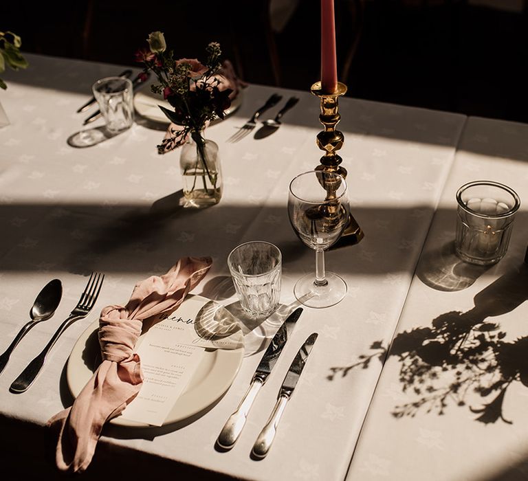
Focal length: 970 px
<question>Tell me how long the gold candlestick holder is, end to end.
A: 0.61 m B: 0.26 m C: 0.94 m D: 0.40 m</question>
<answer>B</answer>
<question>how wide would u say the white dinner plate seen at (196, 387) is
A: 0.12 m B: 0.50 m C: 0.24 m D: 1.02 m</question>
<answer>C</answer>
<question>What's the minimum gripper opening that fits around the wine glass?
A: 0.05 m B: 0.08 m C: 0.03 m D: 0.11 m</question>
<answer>B</answer>
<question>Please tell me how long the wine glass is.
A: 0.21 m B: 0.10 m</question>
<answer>A</answer>
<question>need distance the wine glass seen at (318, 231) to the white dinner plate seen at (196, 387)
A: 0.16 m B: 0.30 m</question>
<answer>B</answer>
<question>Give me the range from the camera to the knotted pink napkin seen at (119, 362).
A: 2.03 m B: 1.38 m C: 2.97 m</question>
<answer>B</answer>
